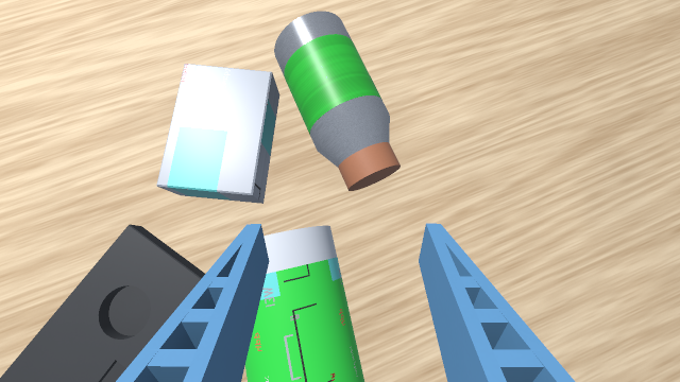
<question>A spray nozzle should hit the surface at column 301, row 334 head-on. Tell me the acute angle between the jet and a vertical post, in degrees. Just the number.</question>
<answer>10</answer>
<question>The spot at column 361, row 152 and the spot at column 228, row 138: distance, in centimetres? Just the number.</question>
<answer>6.9</answer>
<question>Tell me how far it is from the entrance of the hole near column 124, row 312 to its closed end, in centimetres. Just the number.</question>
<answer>0.7</answer>
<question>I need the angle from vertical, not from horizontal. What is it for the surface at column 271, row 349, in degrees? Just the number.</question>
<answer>71</answer>
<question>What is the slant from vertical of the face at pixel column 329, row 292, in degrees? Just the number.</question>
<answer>41</answer>
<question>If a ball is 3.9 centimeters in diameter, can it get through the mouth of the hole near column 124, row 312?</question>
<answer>no</answer>
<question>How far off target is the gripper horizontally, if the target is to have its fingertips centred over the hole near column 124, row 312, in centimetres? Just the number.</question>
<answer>11.2</answer>
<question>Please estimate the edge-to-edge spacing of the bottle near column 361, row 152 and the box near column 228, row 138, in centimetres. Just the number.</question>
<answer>0.5</answer>
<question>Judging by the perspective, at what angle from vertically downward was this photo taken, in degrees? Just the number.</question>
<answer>12</answer>
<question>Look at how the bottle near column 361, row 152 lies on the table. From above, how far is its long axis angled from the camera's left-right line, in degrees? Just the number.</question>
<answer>66</answer>
